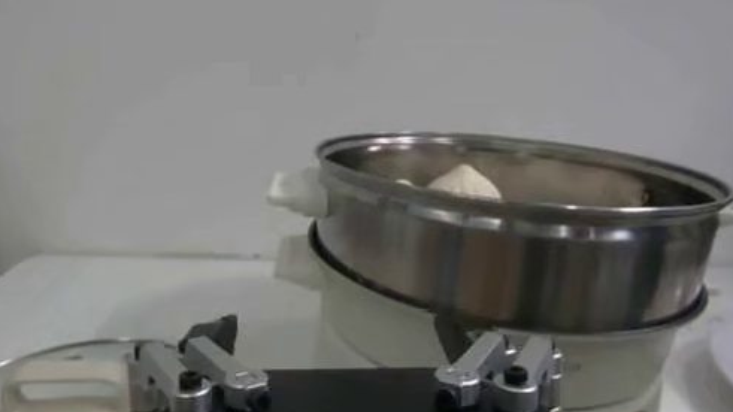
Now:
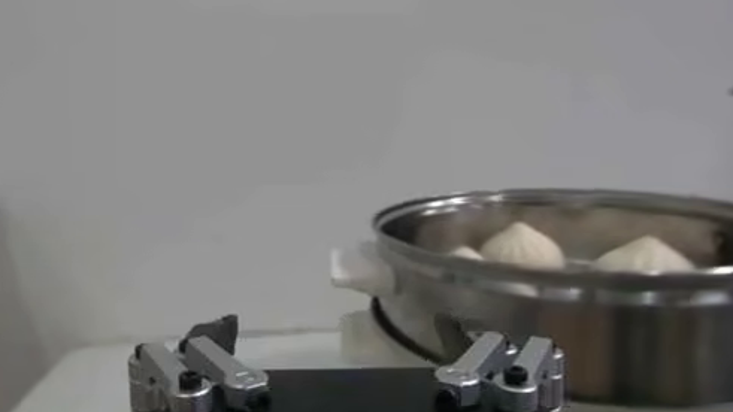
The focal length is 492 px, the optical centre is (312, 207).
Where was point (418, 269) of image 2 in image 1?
[348, 190]
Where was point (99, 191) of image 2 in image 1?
[61, 100]
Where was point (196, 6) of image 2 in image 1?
out of view
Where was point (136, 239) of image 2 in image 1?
[97, 153]
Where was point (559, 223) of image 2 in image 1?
[501, 168]
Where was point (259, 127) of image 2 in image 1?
[228, 50]
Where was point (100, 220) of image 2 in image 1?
[61, 130]
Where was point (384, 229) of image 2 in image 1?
[330, 157]
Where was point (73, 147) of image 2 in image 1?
[36, 51]
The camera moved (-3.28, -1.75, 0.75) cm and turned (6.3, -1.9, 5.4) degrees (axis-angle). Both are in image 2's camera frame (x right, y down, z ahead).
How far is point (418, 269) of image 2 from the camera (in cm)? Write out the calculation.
In image 1: (348, 190)
Lens distortion: small
Corrected for the turn = (348, 190) rotated by (-6.3, 1.9, -5.4) degrees = (365, 240)
Parallax in x = 365 - 418 = -53 px
Pixels from centre = 365 - 312 = 53 px
Depth = (focal length * move right - pixels from centre * move ahead) / parallax = (492 * (-3.28) - 53 * 0.75) / (-53) = (-1613.76 - 39.75) / (-53) = -1653.51 / (-53) = 31.2 cm
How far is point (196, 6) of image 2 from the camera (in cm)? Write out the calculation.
In image 1: out of view, so can't triangulate
Estimated depth: about 63.5 cm
